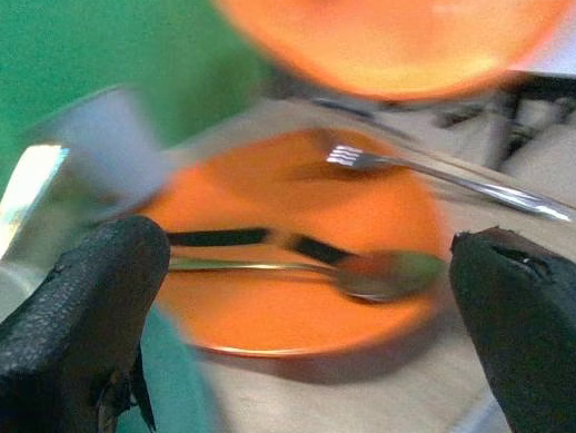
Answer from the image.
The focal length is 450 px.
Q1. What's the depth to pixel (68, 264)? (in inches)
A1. Pixel (68, 264) sits about 2.8 in away.

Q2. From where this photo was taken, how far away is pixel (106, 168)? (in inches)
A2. The camera is 12.0 in from pixel (106, 168).

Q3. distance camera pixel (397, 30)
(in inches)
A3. That's 10.2 in.

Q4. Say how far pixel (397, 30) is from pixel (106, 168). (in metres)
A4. ~0.208 m

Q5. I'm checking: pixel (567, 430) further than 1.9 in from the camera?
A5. Yes.

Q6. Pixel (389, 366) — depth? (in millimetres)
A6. Roughly 230 mm.

